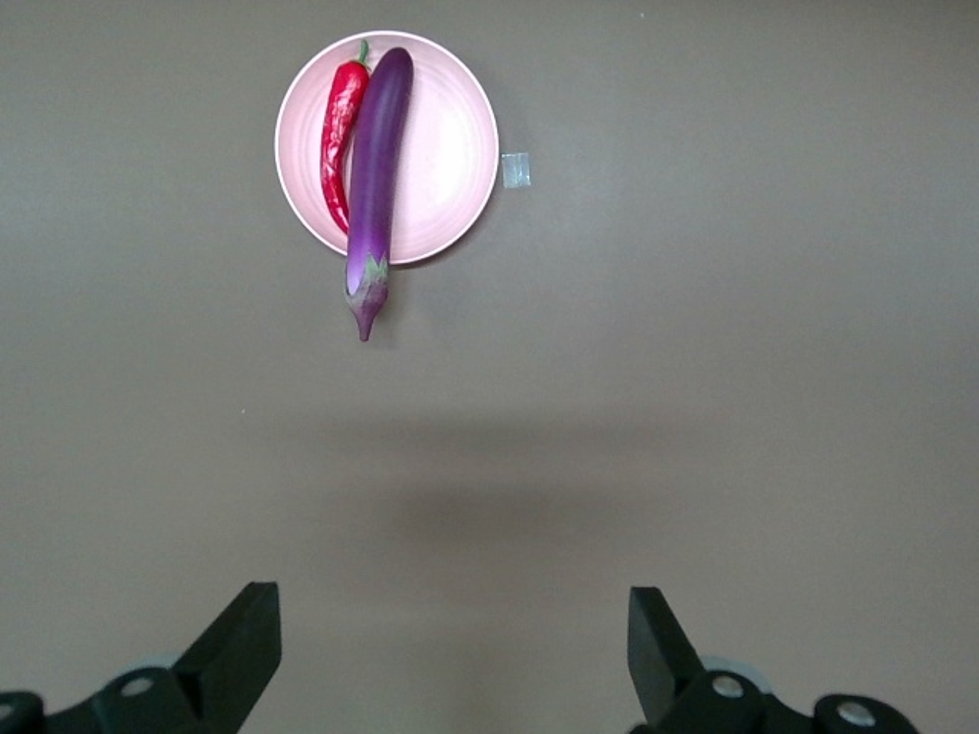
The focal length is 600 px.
Q: Can I get the width of the purple eggplant (centimeters)?
A: around 4 centimetres
Q: How long is the purple eggplant, measured along its longest visible side (centimeters)?
A: around 24 centimetres
Q: What's the distance to the pink plate from the camera position (centimeters)?
A: around 53 centimetres
